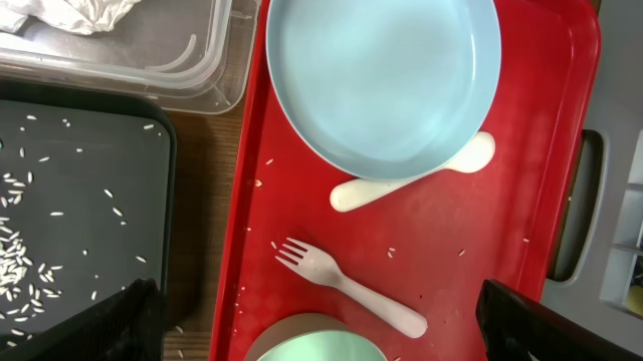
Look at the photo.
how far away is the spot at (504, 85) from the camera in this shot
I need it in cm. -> 28.5 cm
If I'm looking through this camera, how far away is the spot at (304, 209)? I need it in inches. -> 9.8 in
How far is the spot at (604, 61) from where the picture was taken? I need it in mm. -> 297 mm
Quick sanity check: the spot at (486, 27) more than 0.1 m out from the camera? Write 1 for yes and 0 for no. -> 1
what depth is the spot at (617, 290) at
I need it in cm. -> 27.4 cm
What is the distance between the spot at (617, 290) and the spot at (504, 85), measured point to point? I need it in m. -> 0.199 m
